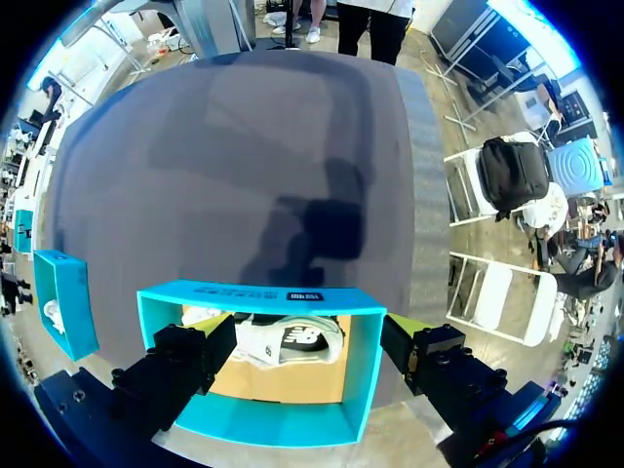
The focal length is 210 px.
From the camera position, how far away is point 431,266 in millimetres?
408

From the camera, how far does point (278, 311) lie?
24.2 cm

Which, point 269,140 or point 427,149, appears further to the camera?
point 427,149

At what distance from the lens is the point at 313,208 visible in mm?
392

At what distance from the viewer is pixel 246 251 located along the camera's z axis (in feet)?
1.24

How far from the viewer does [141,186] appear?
36.4 cm

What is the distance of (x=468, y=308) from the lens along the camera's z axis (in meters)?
1.22

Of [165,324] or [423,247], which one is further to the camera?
[423,247]

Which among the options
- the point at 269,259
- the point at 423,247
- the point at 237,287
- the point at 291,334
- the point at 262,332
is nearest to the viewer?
the point at 262,332

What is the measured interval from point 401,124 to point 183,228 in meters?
0.56

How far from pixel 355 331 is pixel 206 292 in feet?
0.90

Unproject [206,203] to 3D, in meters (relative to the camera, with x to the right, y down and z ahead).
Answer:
(-0.211, -0.072, 0.376)

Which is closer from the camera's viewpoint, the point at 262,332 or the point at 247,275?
the point at 262,332

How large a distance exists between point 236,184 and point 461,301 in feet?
5.49

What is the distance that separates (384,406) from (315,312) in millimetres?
416

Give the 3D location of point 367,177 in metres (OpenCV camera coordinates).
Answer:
(0.117, -0.126, 0.403)

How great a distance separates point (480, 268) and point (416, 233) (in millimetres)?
1433

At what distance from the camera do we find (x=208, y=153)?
0.38 metres

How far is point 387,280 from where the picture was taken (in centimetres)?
39.7

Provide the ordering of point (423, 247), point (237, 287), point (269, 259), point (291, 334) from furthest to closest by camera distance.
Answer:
point (423, 247), point (269, 259), point (237, 287), point (291, 334)

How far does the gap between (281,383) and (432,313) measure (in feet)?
1.25

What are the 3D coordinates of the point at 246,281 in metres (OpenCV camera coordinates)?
(-0.123, 0.081, 0.375)

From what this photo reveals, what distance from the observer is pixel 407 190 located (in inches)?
16.14
